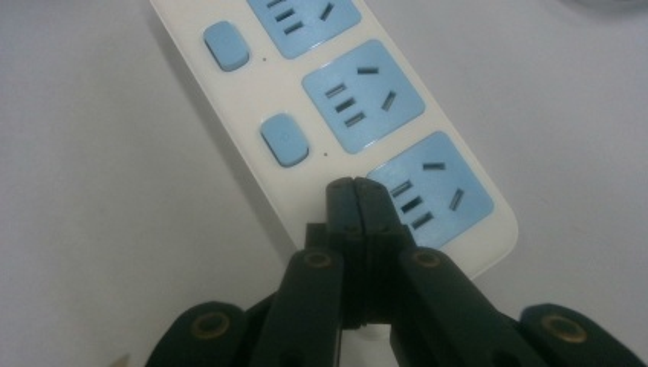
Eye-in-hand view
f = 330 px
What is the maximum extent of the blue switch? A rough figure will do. 2 cm
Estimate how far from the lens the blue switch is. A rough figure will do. 11 cm
